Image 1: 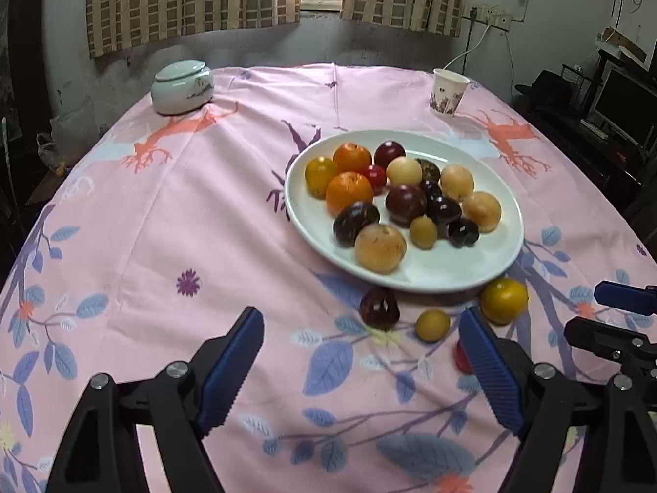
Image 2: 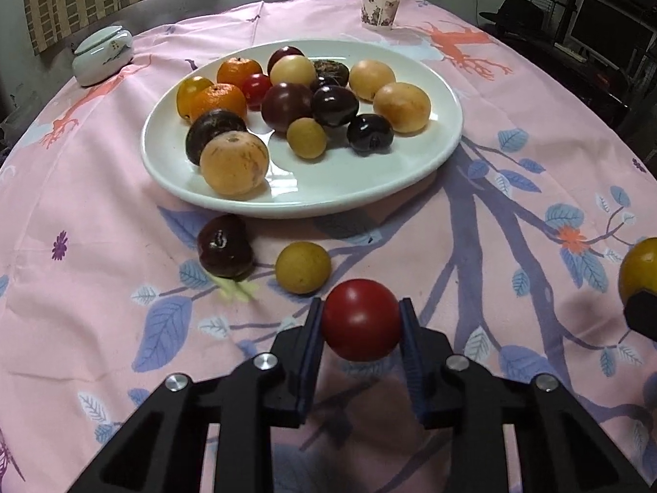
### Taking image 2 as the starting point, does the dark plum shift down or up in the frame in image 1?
Down.

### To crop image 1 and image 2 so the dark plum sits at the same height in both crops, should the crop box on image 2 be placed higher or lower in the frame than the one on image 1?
Higher.

